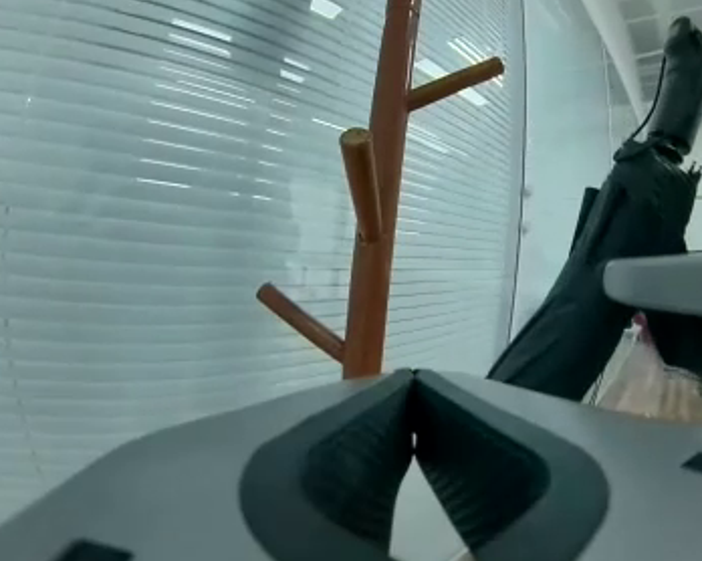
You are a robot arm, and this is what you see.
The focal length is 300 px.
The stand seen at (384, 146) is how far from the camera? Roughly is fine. The stand seen at (384, 146) appears at a camera distance of 22 cm.
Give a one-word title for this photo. Indoors
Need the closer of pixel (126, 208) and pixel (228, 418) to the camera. Of the two, pixel (126, 208) and pixel (228, 418), the one nearest the camera is pixel (228, 418).
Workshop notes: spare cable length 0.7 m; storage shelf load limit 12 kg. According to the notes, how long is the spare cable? 0.7 m
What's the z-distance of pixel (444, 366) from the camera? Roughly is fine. The depth at pixel (444, 366) is 62 cm.
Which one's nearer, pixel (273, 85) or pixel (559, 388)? Of pixel (273, 85) and pixel (559, 388), the one in front from the camera's view is pixel (559, 388).
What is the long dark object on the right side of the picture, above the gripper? It is a folded umbrella.
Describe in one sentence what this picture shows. A gripper's view of a brown wooden rack with pegs in front of closed white blinds, with a folded dark umbrella to the right.
